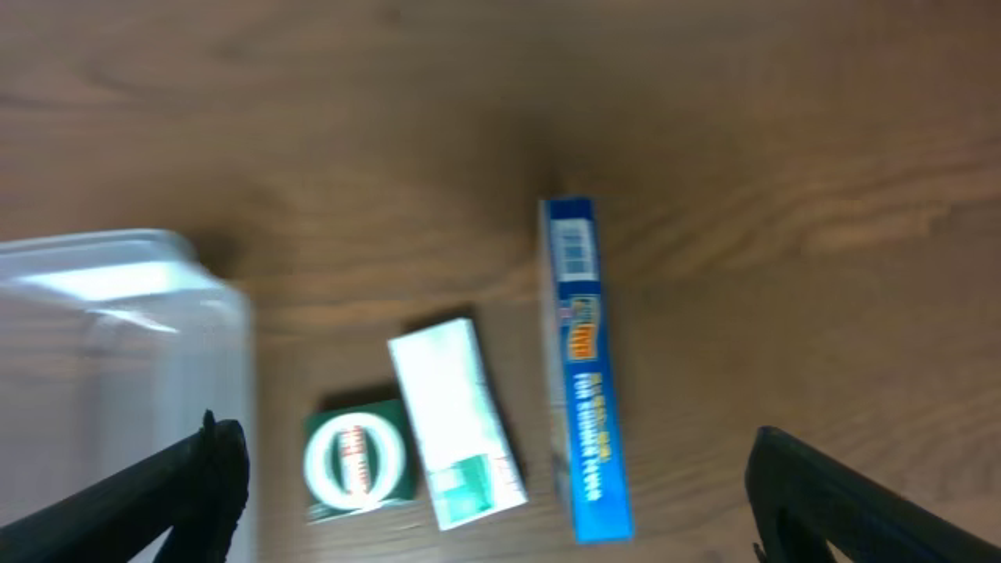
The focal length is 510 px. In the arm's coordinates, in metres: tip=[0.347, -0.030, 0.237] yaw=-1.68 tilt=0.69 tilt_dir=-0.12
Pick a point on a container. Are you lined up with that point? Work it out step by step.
Container: at (127, 327)
Where the gripper would land if it went straight down: (495, 431)
Offset right in the picture ≈ -0.258 m
Offset up in the picture ≈ 0.067 m
Picture right, in the arm's axes = (cos(yaw), sin(yaw)) = (cos(-1.68), sin(-1.68)) = (-0.109, -0.994)
Picture up, in the arm's axes = (-sin(yaw), cos(yaw)) = (0.994, -0.109)
Move = offset right × picture right + offset up × picture up = -0.258 × (-0.109, -0.994) + 0.067 × (0.994, -0.109) = (0.095, 0.249) m
Target = tip + move = (0.347, -0.030) + (0.095, 0.249) = (0.442, 0.219) m
Length of the move = √(0.095² + 0.249²) = 0.267 m
Lined up (within 0.02 m)? 0.267 ≥ 0.02, so no
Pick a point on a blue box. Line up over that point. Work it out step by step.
Blue box: at (591, 485)
Where the gripper would land if it went straight down: (495, 431)
Offset right in the picture ≈ 0.045 m
Offset up in the picture ≈ -0.022 m
Picture right, in the arm's axes = (cos(yaw), sin(yaw)) = (cos(-1.68), sin(-1.68)) = (-0.109, -0.994)
Picture up, in the arm's axes = (-sin(yaw), cos(yaw)) = (0.994, -0.109)
Move = offset right × picture right + offset up × picture up = 0.045 × (-0.109, -0.994) + (-0.022) × (0.994, -0.109) = (-0.027, -0.042) m
Target = tip + move = (0.347, -0.030) + (-0.027, -0.042) = (0.320, -0.072) m
Length of the move = √((-0.027)² + (-0.042)²) = 0.050 m
Lined up before the move (within 0.02 m)? 0.050 ≥ 0.02, so no
